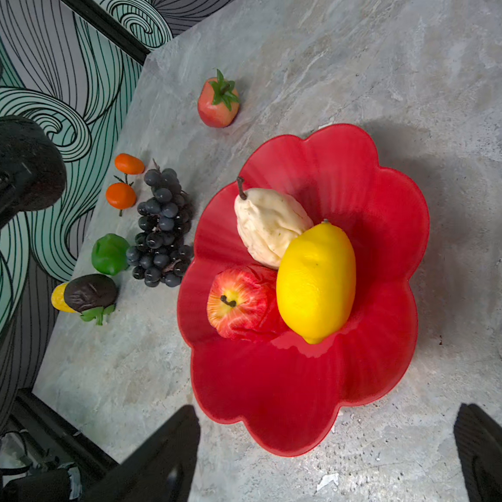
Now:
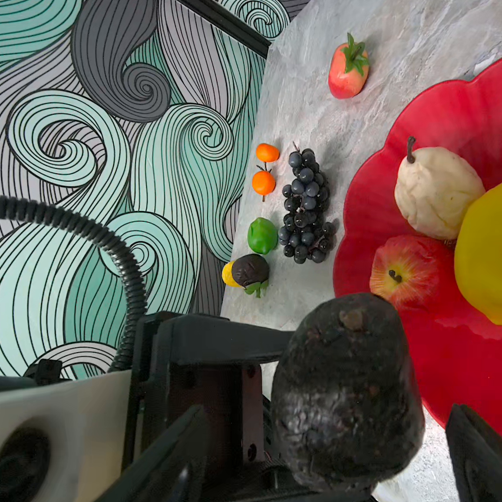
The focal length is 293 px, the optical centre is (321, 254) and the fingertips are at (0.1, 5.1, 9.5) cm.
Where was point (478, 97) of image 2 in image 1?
[310, 154]
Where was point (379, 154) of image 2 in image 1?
[231, 186]
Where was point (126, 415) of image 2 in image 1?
out of view
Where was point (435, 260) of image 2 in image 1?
[263, 287]
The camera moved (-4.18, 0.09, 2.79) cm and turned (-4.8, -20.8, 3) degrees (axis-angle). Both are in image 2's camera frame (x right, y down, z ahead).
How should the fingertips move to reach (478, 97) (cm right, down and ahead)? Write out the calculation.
In image 1: (310, 154)
Lens distortion: small
Corrected for the turn = (310, 154) rotated by (4.8, 20.8, -3) degrees = (415, 117)
Shift in x = 415 − 478 = -63 px
Pixels from centre = 415 − 321 = 94 px
Depth = (focal length × move right − pixels from centre × move ahead) / shift = (293 × (-4.18) − 94 × 2.79) / (-63) = (-1224.74 − 262.26) / (-63) = -1487 / (-63) = 23.6 cm
Right of the camera ≈ 12.6 cm
Down from the camera ≈ -11.7 cm
Offset = (right, down, depth) − fingertips = (12.6, -11.7, 23.6) − (0.1, 5.1, 9.5) = (12.5, -16.8, 14.1) cm
Between the fingers? no
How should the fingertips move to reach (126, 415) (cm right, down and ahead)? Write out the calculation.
In image 1: out of view, so can't triangulate
Depth ≈ 12.3 cm
Right of the camera ≈ -8.2 cm
Down from the camera ≈ 6.3 cm
Offset = (right, down, depth) − fingertips = (-8.2, 6.3, 12.3) − (0.1, 5.1, 9.5) = (-8.3, 1.2, 2.8) cm
Between the fingers? no
